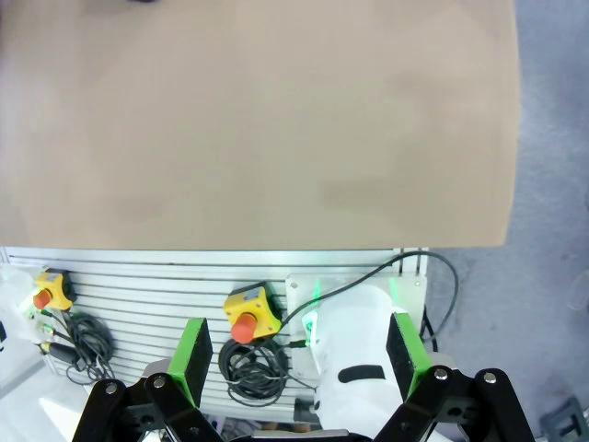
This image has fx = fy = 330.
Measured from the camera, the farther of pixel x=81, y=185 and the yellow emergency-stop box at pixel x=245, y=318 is the yellow emergency-stop box at pixel x=245, y=318.
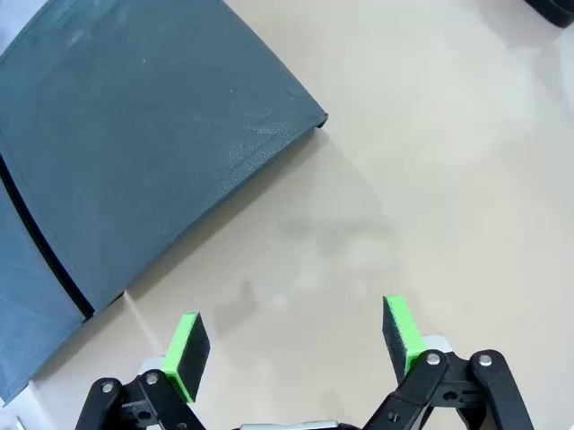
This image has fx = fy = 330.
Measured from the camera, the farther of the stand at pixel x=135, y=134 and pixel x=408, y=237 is pixel x=408, y=237.
